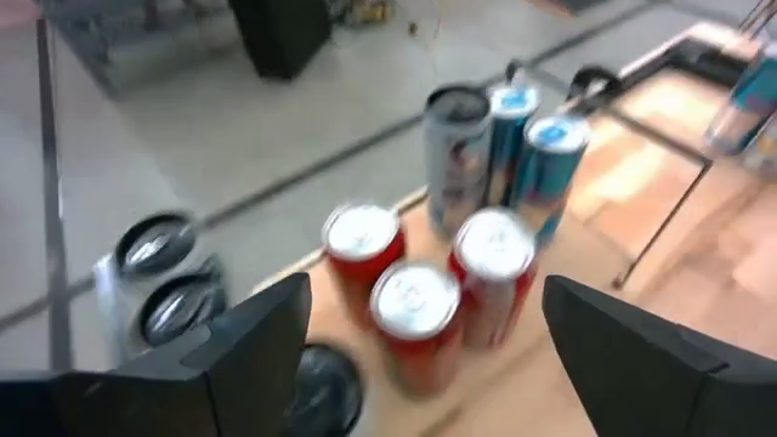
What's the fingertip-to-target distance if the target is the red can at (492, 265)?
15.9 cm.
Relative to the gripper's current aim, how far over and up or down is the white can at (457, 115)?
Right by 4.1 cm; up by 2.8 cm.
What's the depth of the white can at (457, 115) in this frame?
31.3 cm.
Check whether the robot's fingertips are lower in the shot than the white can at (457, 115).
Yes.
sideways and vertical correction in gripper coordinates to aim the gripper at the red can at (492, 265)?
Right by 5.5 cm; down by 5.9 cm.
